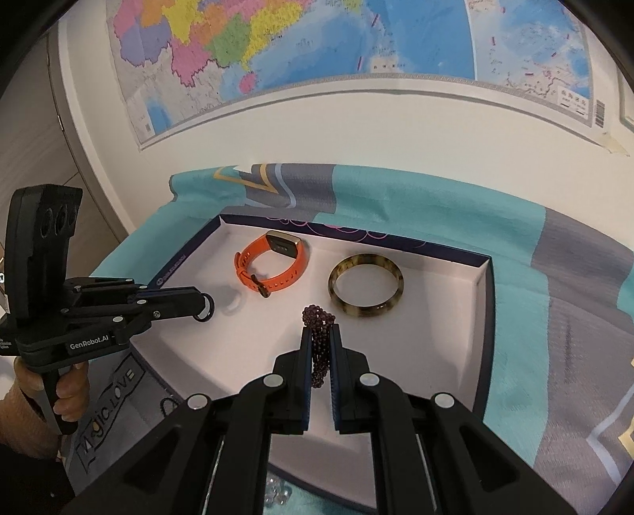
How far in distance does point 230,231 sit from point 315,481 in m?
0.276

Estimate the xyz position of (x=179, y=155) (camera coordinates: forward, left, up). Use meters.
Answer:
(0.438, 0.315, 0.270)

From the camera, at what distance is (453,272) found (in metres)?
0.183

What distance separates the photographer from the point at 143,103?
14.08 inches

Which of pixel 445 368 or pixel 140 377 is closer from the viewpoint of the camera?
pixel 445 368

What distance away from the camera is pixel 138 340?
202mm

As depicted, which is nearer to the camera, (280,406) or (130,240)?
(280,406)

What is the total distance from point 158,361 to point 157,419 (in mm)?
58

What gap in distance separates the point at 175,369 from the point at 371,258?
7.90 inches

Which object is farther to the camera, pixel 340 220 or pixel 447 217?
pixel 340 220

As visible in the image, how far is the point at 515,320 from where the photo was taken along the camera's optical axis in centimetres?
14.5

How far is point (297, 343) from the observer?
0.176 meters

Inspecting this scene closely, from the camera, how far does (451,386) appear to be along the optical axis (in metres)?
0.130

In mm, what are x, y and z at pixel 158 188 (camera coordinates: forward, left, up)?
(605, 497, 266)

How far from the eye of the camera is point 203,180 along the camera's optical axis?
1.362ft

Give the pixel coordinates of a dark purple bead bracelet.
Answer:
(319, 321)

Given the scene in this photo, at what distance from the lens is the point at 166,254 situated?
1.011 ft

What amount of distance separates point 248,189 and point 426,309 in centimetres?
33.2

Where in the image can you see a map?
[317,44]
